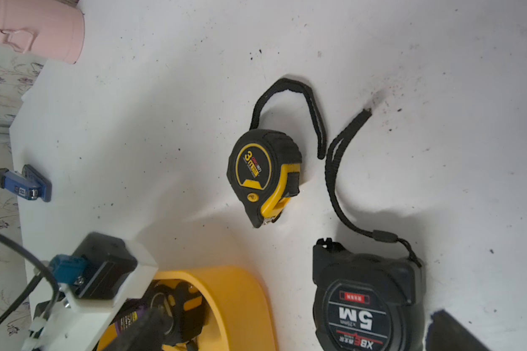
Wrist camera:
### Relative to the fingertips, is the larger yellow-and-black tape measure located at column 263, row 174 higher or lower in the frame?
In the frame, the larger yellow-and-black tape measure located at column 263, row 174 appears higher than the fingertips.

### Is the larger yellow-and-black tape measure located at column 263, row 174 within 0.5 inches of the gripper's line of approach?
No

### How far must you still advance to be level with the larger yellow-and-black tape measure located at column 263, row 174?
5 inches in the pointing direction.

